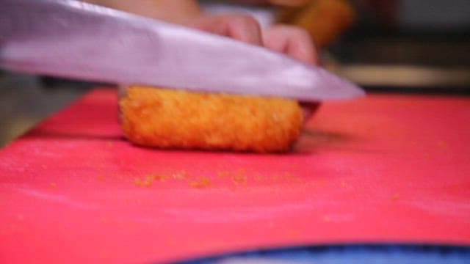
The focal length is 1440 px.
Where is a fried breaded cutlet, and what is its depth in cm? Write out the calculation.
Location: (208, 119)
Endpoints: (120, 112), (301, 125)
Apparent size = √((301 − 120)² + (125 − 112)²) = 181 px
True size ≈ 11.0 cm
Distance from the camera = focal length × true size / apparent size = 1440 × 11.0 / 181 = 87.5 cm
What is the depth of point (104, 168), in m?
0.83
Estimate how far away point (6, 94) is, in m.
1.13
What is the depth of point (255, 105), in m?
0.88
